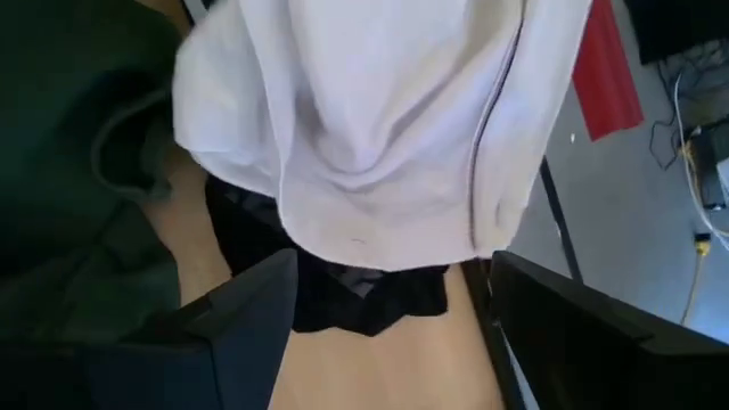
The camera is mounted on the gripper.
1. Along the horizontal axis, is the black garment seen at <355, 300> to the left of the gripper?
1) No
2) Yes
2) Yes
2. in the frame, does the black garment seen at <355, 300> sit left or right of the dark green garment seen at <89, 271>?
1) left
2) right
2) right
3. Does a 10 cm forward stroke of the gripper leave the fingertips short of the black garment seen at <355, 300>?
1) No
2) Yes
2) Yes
